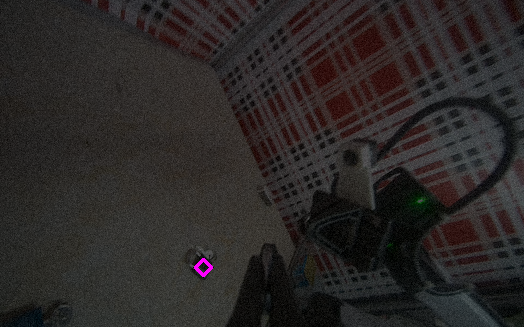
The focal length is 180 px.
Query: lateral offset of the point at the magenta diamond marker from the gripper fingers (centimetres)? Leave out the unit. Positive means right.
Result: -11.2
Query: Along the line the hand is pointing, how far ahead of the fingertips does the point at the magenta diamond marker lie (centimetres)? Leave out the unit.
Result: 16.0
